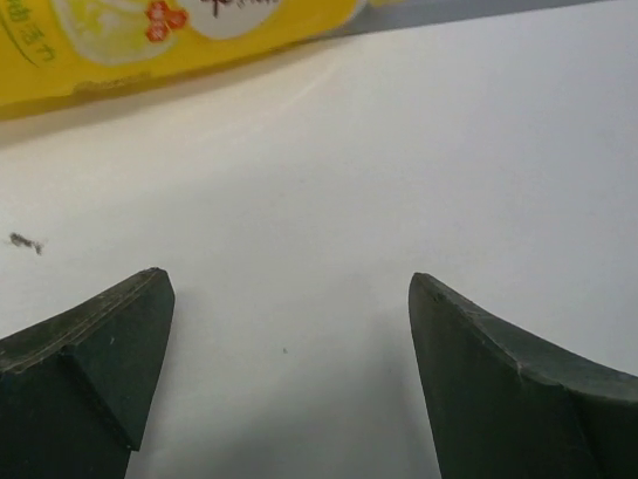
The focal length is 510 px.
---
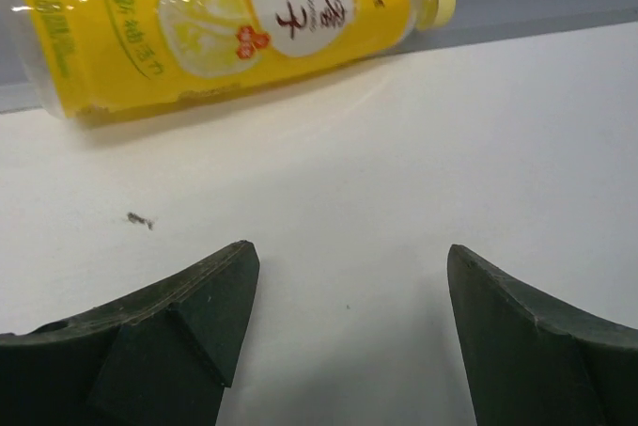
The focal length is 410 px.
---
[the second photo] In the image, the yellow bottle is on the left.
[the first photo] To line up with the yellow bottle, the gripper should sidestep left.
